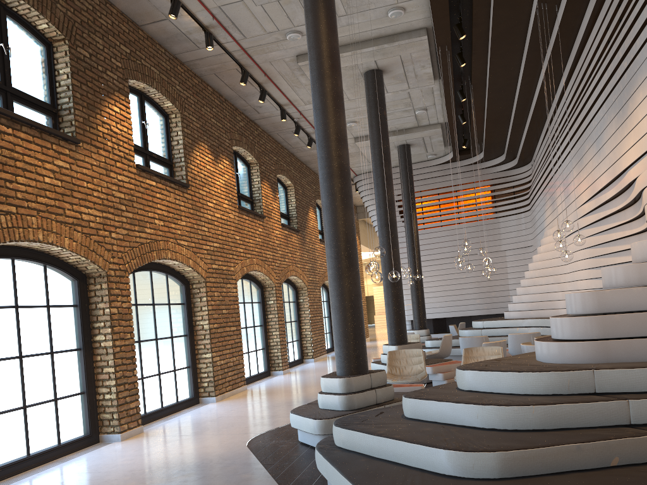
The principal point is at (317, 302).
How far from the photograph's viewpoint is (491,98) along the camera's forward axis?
12.1m

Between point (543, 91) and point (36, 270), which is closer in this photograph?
point (36, 270)

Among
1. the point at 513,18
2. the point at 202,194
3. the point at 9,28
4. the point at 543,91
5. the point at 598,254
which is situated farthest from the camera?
the point at 543,91

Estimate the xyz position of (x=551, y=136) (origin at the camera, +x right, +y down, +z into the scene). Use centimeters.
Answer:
(521, -370, 1236)

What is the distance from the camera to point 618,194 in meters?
7.64

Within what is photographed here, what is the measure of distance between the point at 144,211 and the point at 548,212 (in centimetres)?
944

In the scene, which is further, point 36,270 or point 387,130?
point 387,130

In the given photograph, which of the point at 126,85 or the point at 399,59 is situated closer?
the point at 126,85

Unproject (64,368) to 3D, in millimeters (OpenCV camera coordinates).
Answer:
(-3152, 820, 6942)

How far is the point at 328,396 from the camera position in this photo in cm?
625

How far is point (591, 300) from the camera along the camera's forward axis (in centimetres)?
423

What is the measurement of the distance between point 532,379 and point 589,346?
0.53 meters

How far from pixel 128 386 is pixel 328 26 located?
17.1 feet

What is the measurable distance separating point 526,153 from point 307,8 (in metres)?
11.1

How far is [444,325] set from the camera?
1953cm

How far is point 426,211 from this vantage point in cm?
1879

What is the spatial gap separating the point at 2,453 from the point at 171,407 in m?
3.38

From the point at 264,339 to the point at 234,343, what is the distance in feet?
8.33

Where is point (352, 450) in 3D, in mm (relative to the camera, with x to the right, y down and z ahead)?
(273, 1125, 4236)

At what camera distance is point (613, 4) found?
690 cm

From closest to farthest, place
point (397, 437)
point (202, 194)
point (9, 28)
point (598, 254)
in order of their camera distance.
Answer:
point (397, 437), point (9, 28), point (598, 254), point (202, 194)

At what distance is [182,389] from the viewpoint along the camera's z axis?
971cm

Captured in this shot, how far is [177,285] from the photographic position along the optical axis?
32.3 feet
